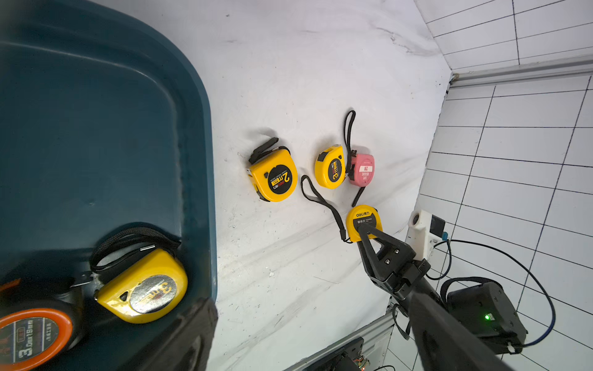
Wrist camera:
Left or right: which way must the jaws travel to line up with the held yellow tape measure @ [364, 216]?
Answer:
right
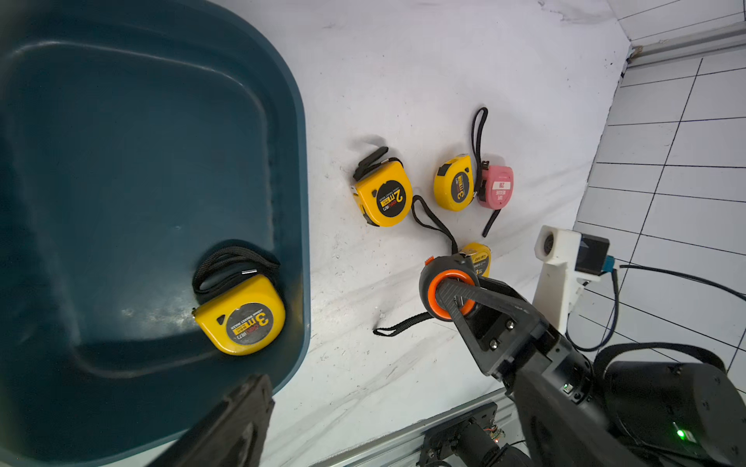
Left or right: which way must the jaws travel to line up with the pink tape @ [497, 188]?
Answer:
right
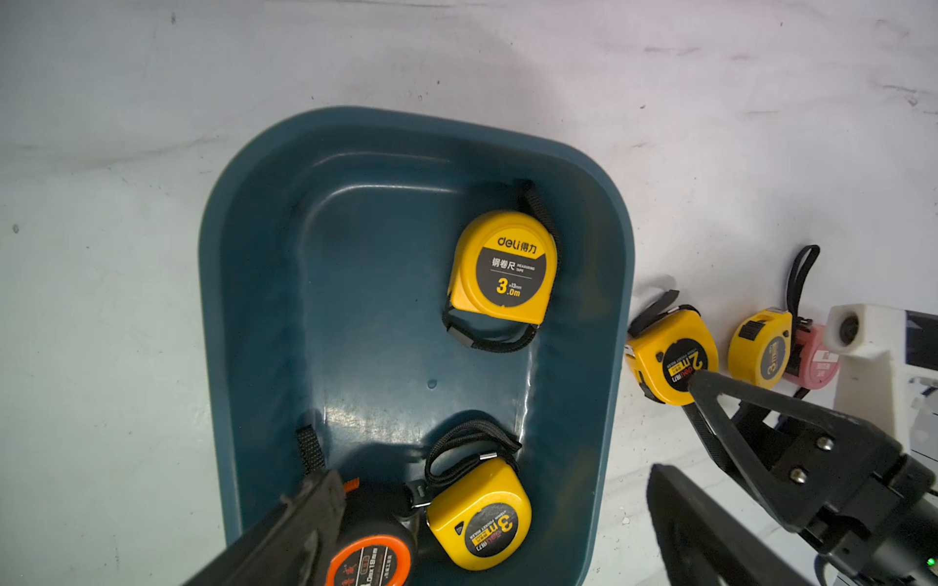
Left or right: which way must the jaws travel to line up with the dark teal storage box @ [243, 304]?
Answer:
left
